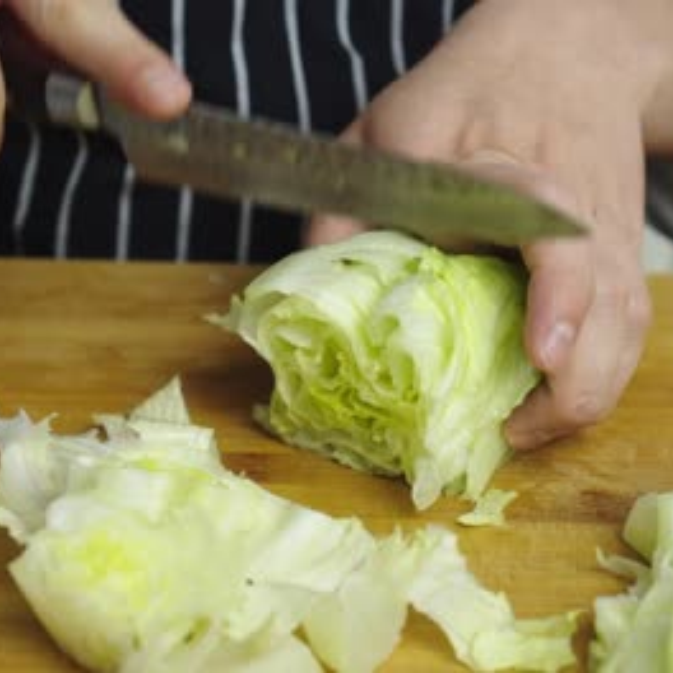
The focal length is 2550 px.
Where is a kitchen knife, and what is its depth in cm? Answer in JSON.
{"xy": [276, 159], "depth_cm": 77.2}
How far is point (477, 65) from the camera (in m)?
0.868
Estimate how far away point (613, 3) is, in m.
0.906
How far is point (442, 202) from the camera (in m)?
0.757
